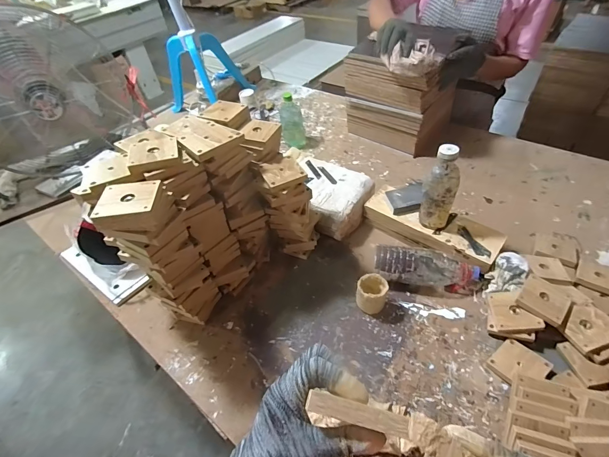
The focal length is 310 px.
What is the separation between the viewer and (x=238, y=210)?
26.77 inches

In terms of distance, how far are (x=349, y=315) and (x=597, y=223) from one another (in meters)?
0.721

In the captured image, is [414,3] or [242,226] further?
[414,3]

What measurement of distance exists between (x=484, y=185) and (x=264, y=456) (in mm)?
986

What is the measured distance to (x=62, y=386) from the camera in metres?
1.465

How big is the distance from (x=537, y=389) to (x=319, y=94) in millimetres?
1318

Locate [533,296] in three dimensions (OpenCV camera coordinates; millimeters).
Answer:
(470, 139, 644)

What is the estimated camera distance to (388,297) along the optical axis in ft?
2.454

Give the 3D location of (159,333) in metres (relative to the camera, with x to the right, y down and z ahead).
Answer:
(-0.326, 0.237, 0.705)

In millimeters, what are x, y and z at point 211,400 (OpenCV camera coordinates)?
(-177, 325, 594)

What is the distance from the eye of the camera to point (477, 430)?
550 millimetres

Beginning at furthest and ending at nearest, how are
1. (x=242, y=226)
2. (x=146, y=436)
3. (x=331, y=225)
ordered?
1. (x=146, y=436)
2. (x=331, y=225)
3. (x=242, y=226)

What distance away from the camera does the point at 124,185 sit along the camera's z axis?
0.495 metres

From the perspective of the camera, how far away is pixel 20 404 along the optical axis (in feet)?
4.622

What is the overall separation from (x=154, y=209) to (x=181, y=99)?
116.6cm

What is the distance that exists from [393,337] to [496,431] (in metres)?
0.227

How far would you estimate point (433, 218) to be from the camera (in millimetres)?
757

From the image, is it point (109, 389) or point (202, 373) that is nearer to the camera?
point (202, 373)

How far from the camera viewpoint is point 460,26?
1.025 m

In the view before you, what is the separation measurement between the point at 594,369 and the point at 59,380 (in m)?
1.973

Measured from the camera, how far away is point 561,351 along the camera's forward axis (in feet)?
2.014

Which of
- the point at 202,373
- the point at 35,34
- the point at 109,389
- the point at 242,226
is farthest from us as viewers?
the point at 109,389
